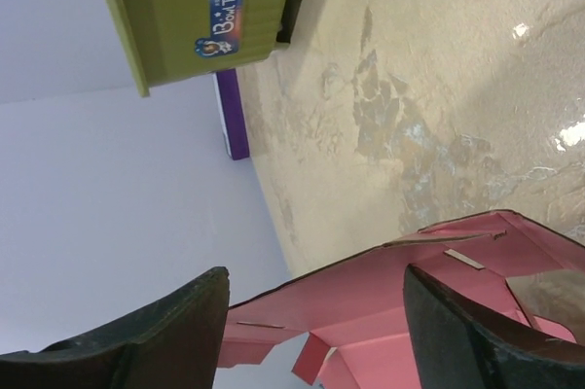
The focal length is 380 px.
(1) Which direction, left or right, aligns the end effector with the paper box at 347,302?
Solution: right
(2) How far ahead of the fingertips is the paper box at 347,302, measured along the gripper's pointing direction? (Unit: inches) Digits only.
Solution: 0.6
